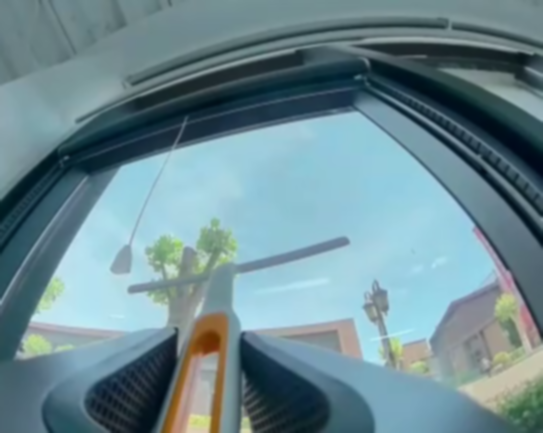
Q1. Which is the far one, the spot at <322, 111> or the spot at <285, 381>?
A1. The spot at <322, 111>.

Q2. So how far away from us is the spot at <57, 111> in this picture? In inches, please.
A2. Approximately 18.8 inches.

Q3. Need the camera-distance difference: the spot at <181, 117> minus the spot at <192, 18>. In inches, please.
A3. Approximately -16.6 inches.

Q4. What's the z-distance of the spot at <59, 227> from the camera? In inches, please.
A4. Approximately 16.0 inches.

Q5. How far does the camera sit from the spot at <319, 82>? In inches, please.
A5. Approximately 18.2 inches.

